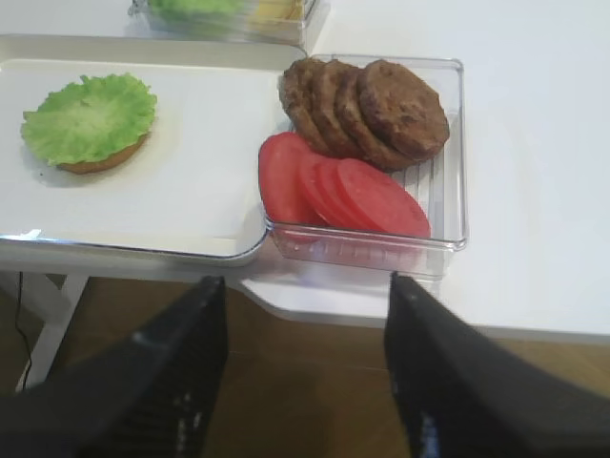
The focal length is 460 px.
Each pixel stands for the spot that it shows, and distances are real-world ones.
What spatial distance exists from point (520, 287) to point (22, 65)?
54.3 centimetres

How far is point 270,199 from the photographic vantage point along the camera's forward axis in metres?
0.308

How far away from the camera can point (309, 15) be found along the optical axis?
46.1cm

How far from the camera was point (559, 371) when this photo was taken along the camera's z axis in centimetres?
106.2

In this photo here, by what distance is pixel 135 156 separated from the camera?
1.378 ft

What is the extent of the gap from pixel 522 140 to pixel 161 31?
38.5 centimetres

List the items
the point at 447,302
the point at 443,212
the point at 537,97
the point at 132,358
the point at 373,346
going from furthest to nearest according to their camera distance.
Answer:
1. the point at 373,346
2. the point at 537,97
3. the point at 443,212
4. the point at 447,302
5. the point at 132,358

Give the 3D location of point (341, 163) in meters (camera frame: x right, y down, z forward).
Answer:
(0.025, -0.037, 0.339)

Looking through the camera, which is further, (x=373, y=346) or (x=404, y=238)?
(x=373, y=346)

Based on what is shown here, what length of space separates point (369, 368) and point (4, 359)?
2.926 ft

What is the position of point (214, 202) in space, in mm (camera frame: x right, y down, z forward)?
(-77, -10, 384)

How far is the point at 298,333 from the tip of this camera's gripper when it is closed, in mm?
1064

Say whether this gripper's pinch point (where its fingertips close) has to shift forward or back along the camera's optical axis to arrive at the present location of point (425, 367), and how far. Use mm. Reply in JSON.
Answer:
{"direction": "back", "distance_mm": 33}

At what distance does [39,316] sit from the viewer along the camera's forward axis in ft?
3.829

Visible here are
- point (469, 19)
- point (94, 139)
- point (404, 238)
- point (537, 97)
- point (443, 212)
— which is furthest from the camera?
point (469, 19)

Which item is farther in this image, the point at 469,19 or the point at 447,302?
the point at 469,19

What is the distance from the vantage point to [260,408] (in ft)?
3.465

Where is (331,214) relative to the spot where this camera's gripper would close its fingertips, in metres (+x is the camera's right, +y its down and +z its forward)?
(0.016, -0.025, 0.184)

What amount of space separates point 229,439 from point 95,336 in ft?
1.426

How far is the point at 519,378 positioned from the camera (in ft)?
0.232

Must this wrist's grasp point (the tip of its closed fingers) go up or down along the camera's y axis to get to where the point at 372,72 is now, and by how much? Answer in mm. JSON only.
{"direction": "up", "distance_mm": 136}

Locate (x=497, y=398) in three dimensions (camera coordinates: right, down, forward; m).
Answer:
(0.026, 0.025, 0.063)

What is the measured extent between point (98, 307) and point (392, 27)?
1.056 m

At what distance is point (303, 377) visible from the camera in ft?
3.573

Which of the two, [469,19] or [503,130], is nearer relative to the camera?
[503,130]

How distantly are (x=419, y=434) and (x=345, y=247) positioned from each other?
0.226 metres

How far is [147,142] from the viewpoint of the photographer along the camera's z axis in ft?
1.412
